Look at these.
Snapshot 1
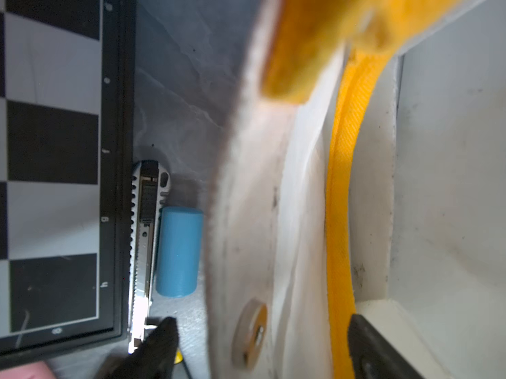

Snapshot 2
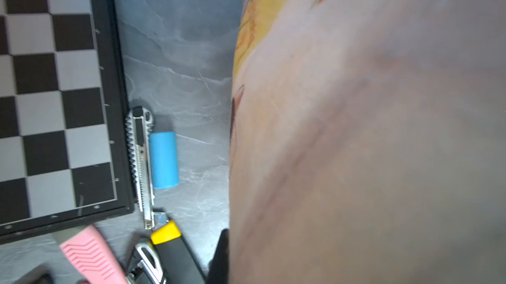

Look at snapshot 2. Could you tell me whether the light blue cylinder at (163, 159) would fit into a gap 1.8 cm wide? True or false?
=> False
